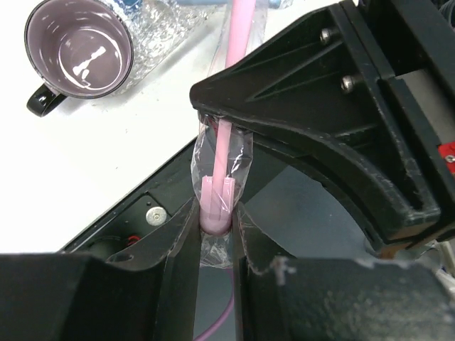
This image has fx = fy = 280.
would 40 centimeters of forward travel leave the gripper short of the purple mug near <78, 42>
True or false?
False
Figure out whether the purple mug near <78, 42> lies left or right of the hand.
left
